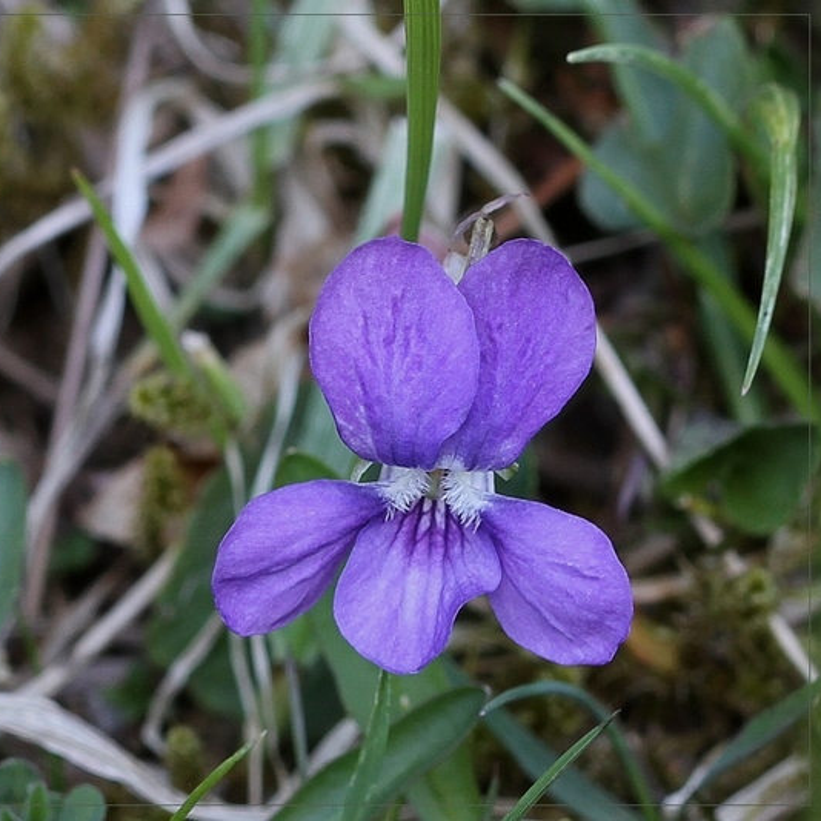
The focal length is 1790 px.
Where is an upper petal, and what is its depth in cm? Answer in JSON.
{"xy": [394, 354], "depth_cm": 8.2}
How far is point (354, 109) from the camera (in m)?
0.134
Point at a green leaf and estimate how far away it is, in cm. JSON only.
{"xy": [686, 259], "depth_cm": 11.3}
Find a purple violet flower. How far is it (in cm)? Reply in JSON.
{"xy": [437, 465], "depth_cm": 8.6}
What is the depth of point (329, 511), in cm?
8.3
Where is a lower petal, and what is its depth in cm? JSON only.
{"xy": [411, 585], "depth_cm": 8.3}
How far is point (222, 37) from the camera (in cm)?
13.9
